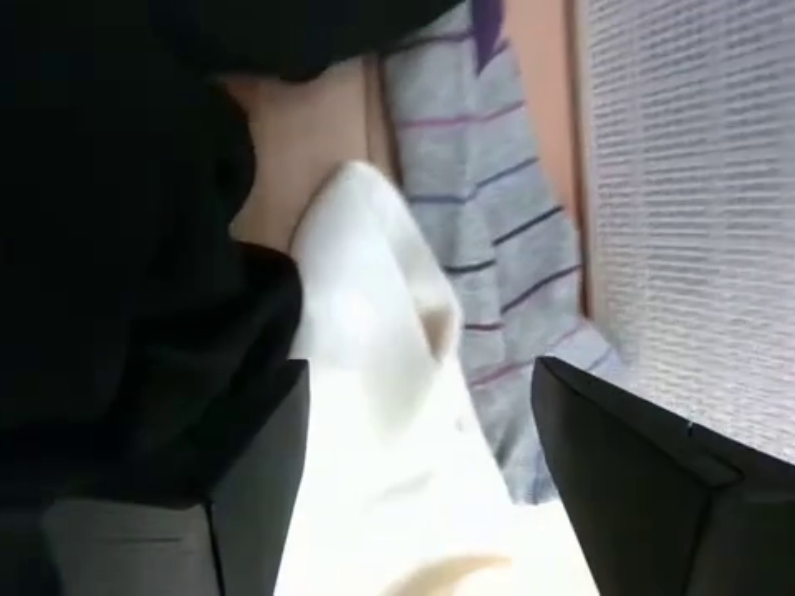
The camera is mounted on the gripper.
**Robot, how far forward along the approach axis is the cloth at (x=494, y=222) from your fingertips in centimetres? Return JSON.**
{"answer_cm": 8.6}

**Estimate the sideways and vertical offset of the cloth at (x=494, y=222) from the gripper's line of sight. In centimetres, please. Return JSON. Count right and down as positive.**
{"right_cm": 2.7, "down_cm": -1.5}

